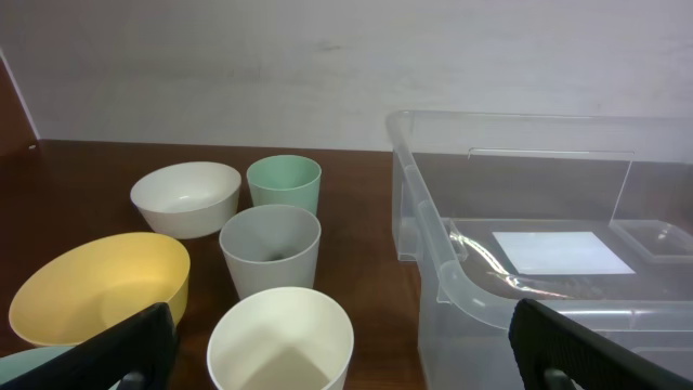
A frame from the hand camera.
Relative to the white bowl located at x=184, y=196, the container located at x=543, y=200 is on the right in the image.
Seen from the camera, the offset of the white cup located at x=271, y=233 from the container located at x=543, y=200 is 30.7 cm to the left, 2.7 cm down and 11.7 cm back.
